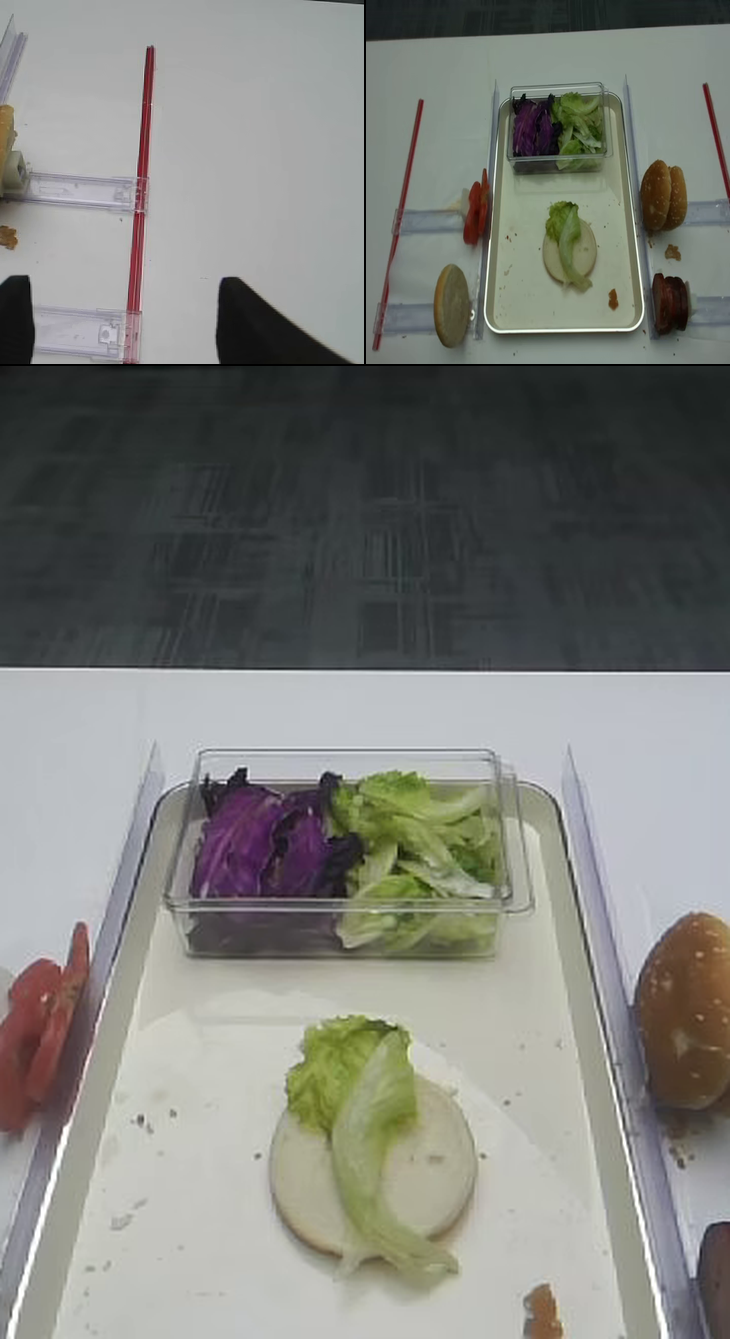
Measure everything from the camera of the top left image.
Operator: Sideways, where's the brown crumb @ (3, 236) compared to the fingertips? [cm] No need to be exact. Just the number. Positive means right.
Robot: -11
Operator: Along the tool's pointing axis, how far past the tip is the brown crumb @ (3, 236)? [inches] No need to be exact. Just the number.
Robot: 9
